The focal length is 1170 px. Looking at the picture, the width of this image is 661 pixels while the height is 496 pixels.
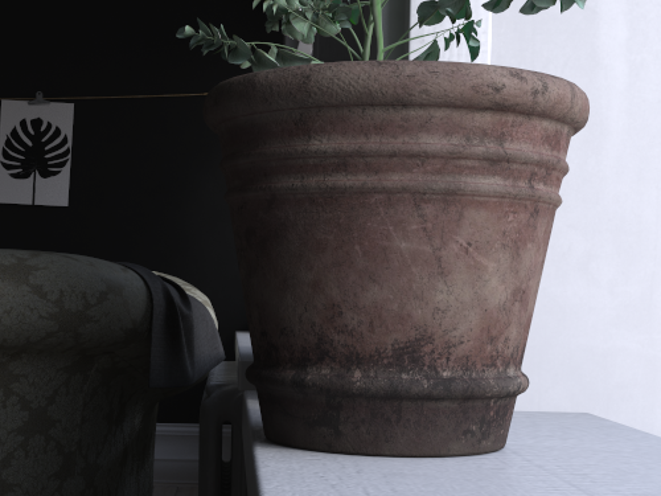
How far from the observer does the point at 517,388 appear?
1.10 m

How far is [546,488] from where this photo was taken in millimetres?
908

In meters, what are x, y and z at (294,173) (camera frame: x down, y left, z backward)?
(-0.07, 0.03, -1.05)

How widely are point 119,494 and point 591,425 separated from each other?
183 centimetres

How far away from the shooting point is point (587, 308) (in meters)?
1.56

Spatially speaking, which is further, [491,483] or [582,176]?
[582,176]

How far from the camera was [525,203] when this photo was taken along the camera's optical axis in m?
1.07

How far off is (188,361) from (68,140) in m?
3.96

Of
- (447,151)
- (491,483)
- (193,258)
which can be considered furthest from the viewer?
(193,258)

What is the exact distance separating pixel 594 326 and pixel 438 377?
1.86ft

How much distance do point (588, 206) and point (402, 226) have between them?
605 mm

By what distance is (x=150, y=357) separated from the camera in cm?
253

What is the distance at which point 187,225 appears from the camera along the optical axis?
6.47 m

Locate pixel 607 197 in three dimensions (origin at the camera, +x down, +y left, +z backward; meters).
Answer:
(-0.06, -0.36, -1.56)

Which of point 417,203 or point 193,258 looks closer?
point 417,203

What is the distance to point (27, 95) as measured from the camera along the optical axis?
6419mm

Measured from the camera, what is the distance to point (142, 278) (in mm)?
2575

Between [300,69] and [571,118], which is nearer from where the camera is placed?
[300,69]

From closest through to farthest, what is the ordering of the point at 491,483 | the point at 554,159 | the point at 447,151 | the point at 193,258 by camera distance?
the point at 491,483 → the point at 447,151 → the point at 554,159 → the point at 193,258

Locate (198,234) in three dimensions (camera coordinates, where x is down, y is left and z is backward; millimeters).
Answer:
(-73, 729, -6471)

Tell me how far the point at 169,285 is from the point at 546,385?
1367 millimetres

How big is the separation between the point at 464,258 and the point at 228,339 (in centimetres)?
549

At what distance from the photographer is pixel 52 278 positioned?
90.3 inches
